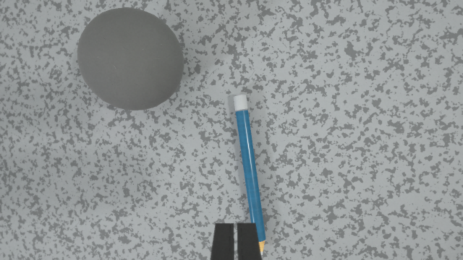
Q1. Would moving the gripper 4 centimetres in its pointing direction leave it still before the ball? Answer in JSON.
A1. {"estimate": true}

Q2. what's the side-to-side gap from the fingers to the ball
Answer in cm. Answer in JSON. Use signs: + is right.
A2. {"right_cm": -5.8}

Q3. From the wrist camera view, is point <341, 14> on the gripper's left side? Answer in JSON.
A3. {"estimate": false}

